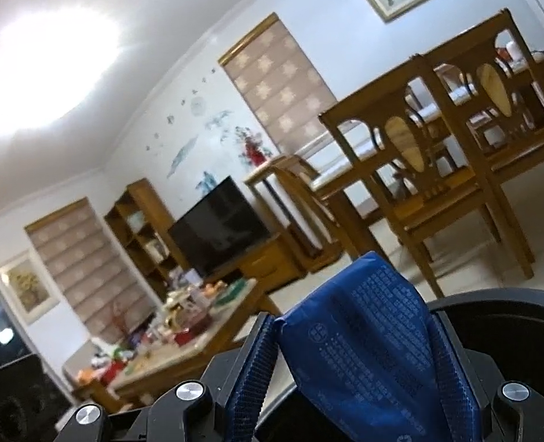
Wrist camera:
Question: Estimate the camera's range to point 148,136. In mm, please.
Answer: 4434 millimetres.

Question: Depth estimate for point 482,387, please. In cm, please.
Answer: 7.0 centimetres.

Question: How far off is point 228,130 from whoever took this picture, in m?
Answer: 3.961 metres.

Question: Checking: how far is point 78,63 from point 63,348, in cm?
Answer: 297.0 centimetres.

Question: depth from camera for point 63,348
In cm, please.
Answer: 347.4 centimetres.

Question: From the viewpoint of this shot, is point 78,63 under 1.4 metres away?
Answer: No.

